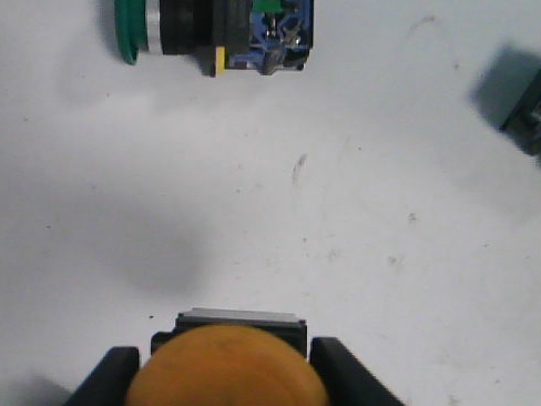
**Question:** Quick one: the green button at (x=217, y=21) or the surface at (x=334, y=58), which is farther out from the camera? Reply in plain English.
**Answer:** Measured from the camera, the farther of the surface at (x=334, y=58) and the green button at (x=217, y=21) is the surface at (x=334, y=58).

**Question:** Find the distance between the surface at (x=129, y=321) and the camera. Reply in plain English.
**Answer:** The image puts the surface at (x=129, y=321) at a depth of 24.5 cm.

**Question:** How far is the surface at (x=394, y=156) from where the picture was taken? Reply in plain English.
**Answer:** The distance between the lens and the surface at (x=394, y=156) is 25.4 cm.

